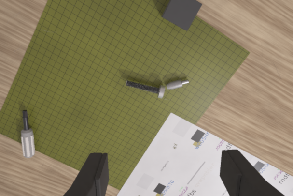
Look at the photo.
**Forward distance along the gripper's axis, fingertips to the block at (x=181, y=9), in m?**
About 0.160 metres, forward only.

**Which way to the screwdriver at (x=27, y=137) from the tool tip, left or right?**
Left, judging by the image.

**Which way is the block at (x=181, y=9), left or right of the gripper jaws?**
My answer: right.

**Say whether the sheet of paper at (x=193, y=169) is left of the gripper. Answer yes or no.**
no

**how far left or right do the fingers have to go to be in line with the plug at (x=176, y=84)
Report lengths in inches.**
1.4 inches right, roughly.

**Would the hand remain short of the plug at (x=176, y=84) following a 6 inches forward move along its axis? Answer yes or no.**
yes

